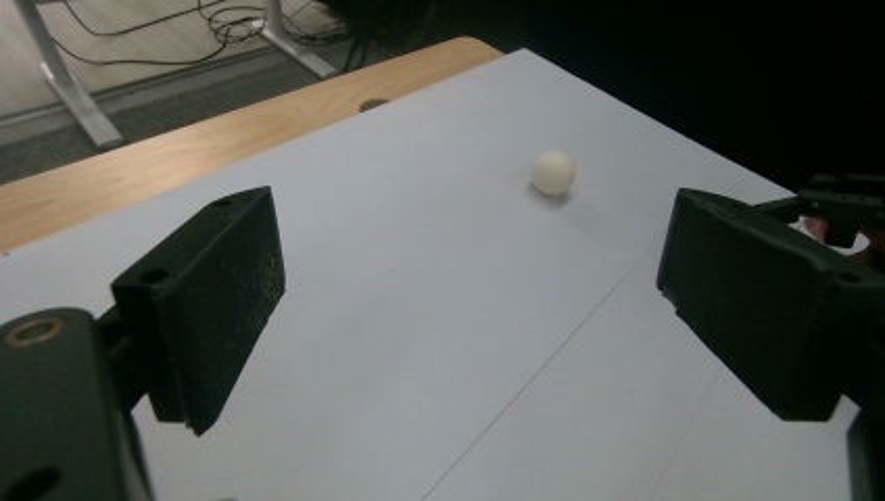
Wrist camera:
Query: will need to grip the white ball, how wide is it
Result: About 3.7 centimeters
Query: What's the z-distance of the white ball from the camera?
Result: About 40.1 centimeters
